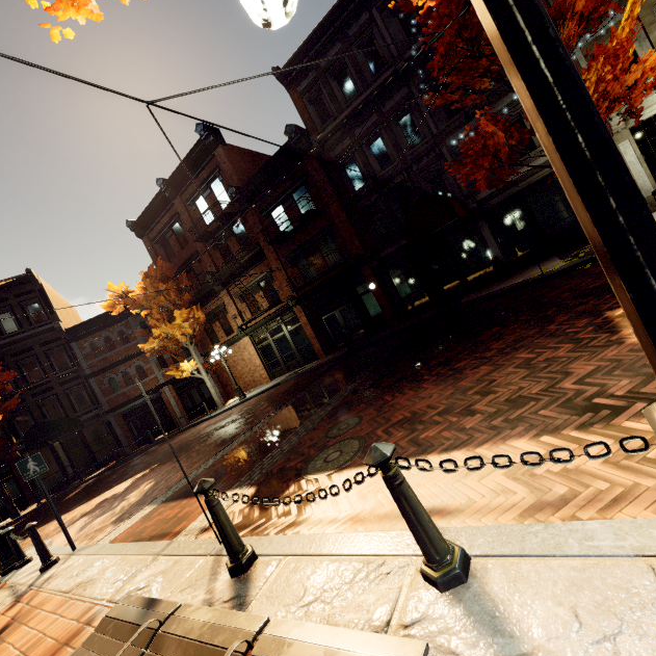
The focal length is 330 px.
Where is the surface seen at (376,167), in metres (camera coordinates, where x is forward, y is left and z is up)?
(16.29, -2.37, 7.86)

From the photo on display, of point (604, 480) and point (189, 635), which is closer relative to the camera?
point (189, 635)

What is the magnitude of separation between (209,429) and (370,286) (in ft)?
33.8

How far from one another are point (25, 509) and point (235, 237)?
2109cm

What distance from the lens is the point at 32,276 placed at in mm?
22902

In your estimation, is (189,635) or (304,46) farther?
(304,46)

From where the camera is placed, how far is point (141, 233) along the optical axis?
24986 millimetres

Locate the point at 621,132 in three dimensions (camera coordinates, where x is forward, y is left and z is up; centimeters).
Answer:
(1148, -1012, 677)

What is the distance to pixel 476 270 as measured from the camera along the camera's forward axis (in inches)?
598

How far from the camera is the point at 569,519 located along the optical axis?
209cm

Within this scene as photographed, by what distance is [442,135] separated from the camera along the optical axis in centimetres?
1440

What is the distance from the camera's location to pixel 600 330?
463 centimetres

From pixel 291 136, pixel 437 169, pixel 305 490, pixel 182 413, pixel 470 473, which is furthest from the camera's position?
pixel 182 413

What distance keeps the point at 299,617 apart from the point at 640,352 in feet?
13.5

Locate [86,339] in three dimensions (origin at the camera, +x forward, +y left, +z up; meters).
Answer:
(23.65, 17.17, -0.79)

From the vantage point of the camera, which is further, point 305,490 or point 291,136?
point 291,136

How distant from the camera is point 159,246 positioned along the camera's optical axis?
81.8 ft

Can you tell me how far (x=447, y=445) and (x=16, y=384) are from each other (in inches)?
1129

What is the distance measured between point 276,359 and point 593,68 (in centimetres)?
1910

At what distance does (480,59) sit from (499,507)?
14.6 m

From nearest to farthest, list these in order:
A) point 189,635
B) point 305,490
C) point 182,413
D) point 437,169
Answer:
point 189,635
point 305,490
point 437,169
point 182,413

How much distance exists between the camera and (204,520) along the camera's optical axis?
501 centimetres

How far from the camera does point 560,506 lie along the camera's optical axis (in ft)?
7.24
